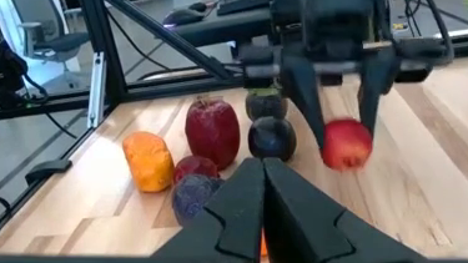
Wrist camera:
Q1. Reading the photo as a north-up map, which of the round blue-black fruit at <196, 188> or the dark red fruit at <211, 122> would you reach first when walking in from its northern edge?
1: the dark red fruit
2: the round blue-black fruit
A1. 1

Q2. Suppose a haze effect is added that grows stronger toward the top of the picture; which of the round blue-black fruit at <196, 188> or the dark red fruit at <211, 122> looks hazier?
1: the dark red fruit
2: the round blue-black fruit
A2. 1

